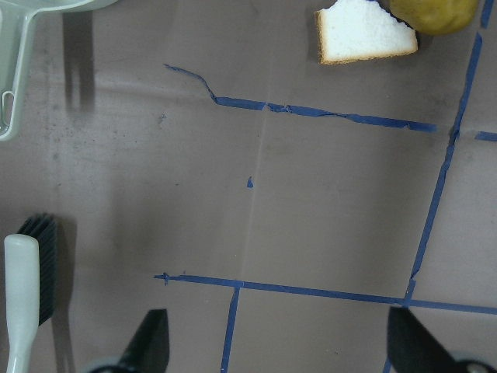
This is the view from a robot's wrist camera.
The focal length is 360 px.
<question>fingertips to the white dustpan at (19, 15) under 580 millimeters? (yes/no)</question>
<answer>Yes.</answer>
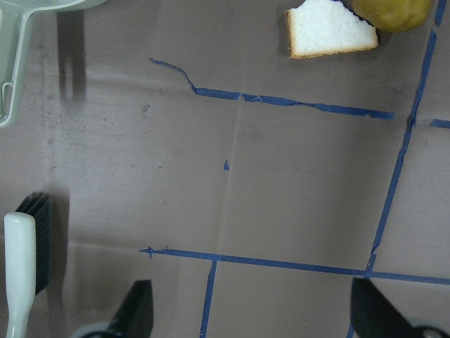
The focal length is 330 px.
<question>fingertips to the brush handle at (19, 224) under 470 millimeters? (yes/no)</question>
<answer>Yes.</answer>
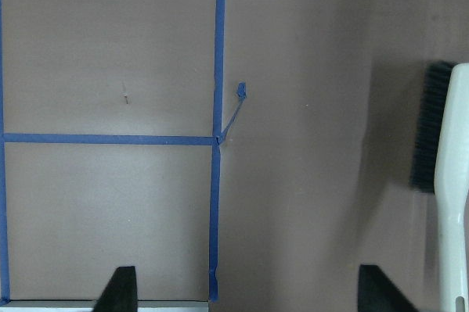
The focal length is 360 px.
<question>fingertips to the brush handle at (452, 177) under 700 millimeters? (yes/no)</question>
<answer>Yes.</answer>
